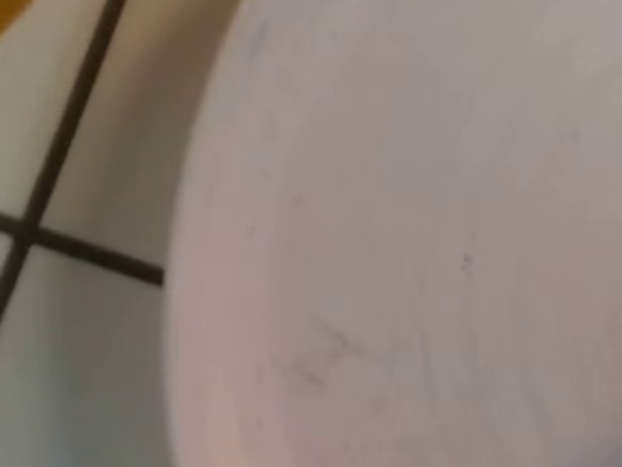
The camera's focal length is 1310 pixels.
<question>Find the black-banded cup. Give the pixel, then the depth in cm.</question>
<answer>I can't find the black-banded cup in this picture.</answer>
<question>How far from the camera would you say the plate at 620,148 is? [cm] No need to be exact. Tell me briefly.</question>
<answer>Estimated at 19 centimeters.</answer>
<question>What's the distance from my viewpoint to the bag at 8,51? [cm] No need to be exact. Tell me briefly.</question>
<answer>No bag in view, so I can't say.</answer>
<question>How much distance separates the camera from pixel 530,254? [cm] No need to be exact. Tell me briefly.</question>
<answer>Its depth is about 19 centimeters.</answer>
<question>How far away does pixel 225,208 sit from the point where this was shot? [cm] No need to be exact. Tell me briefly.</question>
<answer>Somewhere near 18 centimeters.</answer>
